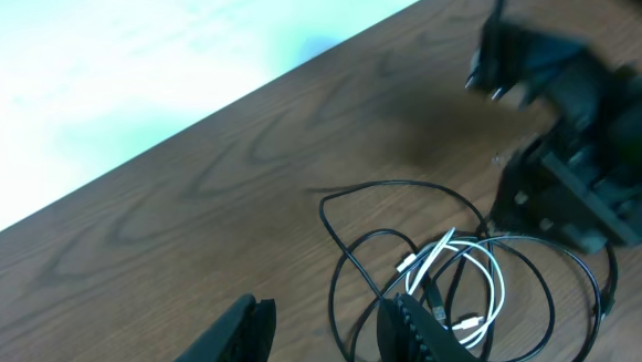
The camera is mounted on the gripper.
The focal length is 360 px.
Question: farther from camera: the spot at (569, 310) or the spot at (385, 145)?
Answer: the spot at (385, 145)

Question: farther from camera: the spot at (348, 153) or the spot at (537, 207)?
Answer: the spot at (348, 153)

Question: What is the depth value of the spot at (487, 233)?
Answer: 42.2 centimeters

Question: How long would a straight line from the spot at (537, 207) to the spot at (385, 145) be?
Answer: 29.5 centimeters

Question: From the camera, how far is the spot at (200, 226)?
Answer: 45.6 centimeters

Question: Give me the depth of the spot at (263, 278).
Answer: 41.9 centimeters

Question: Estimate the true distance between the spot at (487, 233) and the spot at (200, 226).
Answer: 35.3 centimeters

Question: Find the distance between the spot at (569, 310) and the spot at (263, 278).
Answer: 33.9 centimeters

